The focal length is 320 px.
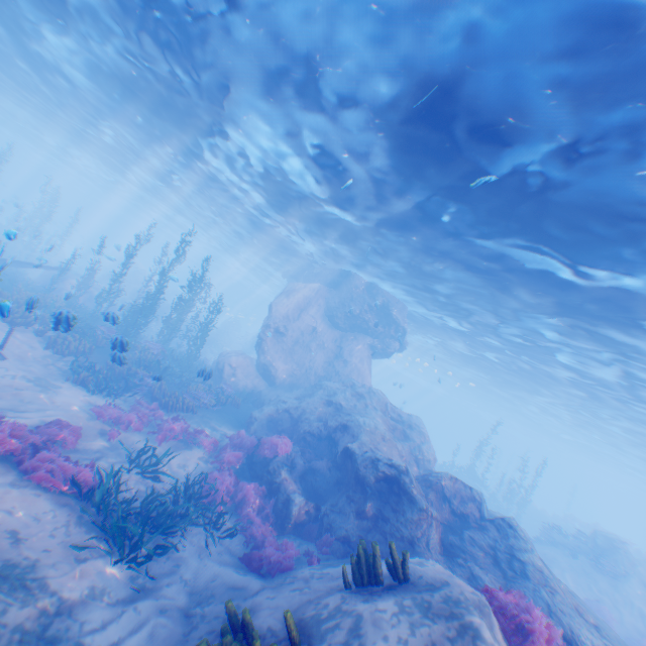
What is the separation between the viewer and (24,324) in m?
14.8

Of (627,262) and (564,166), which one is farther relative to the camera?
(627,262)

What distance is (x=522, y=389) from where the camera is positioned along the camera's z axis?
1296 inches

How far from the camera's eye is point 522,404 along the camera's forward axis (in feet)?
133

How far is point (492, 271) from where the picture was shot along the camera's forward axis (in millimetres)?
14555

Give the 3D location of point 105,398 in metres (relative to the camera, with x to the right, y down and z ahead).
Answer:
(-9.01, 3.12, 13.38)

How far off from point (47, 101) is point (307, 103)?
87.6 feet

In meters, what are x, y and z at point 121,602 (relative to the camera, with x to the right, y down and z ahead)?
(-3.64, 5.05, 5.84)

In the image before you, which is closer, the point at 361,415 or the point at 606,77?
the point at 606,77

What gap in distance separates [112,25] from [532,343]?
25662mm

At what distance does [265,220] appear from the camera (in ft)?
80.5

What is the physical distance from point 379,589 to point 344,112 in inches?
482

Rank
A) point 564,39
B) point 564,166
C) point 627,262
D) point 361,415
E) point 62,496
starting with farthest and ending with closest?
point 361,415 > point 627,262 > point 564,166 > point 62,496 > point 564,39

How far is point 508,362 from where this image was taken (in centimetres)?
2677

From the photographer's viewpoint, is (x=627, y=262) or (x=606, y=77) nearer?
(x=606, y=77)

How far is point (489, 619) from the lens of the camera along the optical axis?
5145mm

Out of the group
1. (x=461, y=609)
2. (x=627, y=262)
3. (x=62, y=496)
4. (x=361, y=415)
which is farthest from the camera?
(x=361, y=415)

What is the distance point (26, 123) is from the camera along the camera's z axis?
36.2m

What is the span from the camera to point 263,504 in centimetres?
1052

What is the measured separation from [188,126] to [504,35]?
50.6 feet

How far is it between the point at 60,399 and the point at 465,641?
13.3 meters

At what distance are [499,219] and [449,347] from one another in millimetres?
23002

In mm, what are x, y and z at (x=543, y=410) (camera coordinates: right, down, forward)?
(25499, 10094, 37344)
